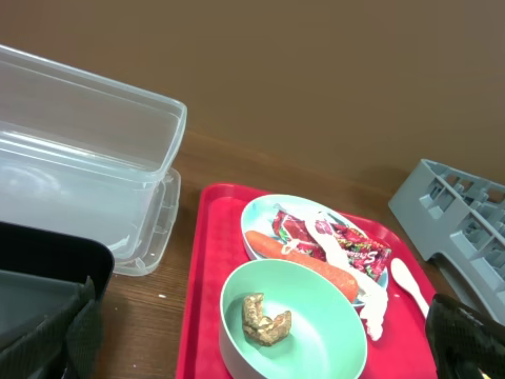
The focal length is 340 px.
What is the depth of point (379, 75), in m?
0.56
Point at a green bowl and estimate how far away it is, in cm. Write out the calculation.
Pixel: (320, 353)
Endpoints: (221, 318), (359, 318)
Size in the image = 359 − 221 = 138 px
Physical size ≈ 11.6 cm
Distance from the camera = focal length × physical size / size in the image = 340 × 11.6 / 138 = 28.6 cm
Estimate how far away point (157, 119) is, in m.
0.40
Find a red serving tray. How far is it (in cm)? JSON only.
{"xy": [400, 354], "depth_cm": 33.0}
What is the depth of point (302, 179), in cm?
59.3
